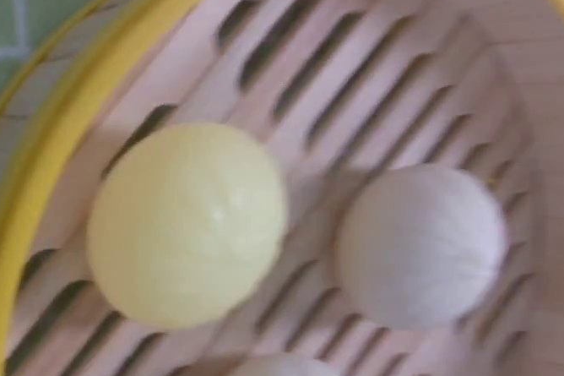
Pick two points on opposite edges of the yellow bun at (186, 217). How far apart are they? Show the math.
Physical size ≈ 5.8 cm
Edges: (186, 124), (186, 326)
Apparent size = 326 - 124 = 202 px
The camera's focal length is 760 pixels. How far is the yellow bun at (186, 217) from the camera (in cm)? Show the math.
Depth = focal length · physical size / apparent size = 760 · 5.8 / 202 = 21.8 cm
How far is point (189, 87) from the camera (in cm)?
21.9
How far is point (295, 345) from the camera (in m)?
0.258
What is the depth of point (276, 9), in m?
0.225
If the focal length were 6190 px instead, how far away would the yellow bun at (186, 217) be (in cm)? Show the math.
Depth = focal length · physical size / apparent size = 6190 · 5.8 / 202 = 177.7 cm
